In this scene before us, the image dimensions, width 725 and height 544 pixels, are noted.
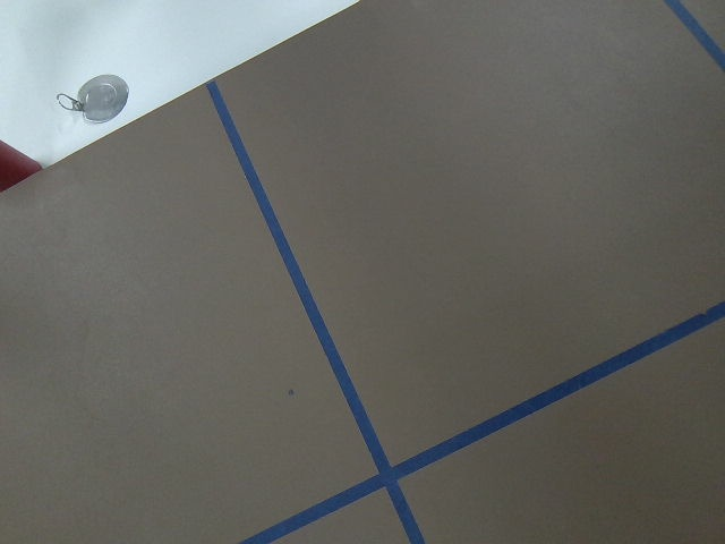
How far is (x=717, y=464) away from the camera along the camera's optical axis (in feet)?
1.218

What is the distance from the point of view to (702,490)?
0.369m

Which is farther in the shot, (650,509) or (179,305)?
(179,305)

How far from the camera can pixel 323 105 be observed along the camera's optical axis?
1.615 ft

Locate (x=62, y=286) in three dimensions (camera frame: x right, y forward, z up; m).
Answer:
(-0.280, 0.491, -0.011)

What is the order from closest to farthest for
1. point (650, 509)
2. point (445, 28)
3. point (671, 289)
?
point (650, 509), point (671, 289), point (445, 28)

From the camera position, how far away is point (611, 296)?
1.346 feet

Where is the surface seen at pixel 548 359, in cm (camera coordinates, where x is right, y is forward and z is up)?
(14.4, 40.7, -6.6)

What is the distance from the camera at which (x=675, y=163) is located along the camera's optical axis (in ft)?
1.400

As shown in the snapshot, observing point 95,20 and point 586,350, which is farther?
point 95,20

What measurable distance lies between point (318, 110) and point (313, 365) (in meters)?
0.236

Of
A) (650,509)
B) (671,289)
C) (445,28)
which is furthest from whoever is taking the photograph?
(445,28)

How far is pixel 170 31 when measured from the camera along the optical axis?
64.5 cm

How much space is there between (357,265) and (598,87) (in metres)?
0.259

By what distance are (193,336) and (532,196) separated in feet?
1.029

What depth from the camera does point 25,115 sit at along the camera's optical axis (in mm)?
649

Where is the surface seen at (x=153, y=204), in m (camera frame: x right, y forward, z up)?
(-0.197, 0.496, 0.066)

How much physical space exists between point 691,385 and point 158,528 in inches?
16.81

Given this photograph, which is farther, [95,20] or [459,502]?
[95,20]

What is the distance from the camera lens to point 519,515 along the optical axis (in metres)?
0.384

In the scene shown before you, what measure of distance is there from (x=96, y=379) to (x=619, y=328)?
1.437 feet

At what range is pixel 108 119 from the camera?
62.7cm

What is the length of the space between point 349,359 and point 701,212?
0.304 metres
